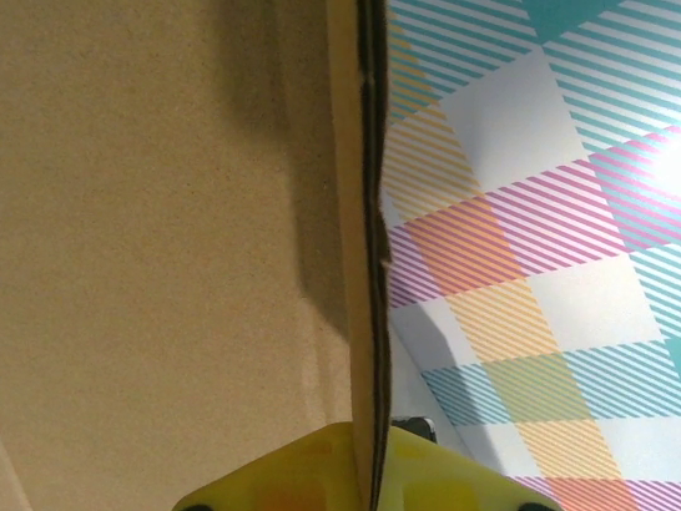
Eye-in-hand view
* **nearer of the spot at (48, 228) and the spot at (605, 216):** spot at (48, 228)
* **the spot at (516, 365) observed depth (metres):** 0.495
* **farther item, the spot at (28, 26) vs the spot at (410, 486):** spot at (28, 26)
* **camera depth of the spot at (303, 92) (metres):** 0.090
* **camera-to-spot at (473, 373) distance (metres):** 0.530
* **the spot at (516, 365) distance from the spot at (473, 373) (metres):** 0.053
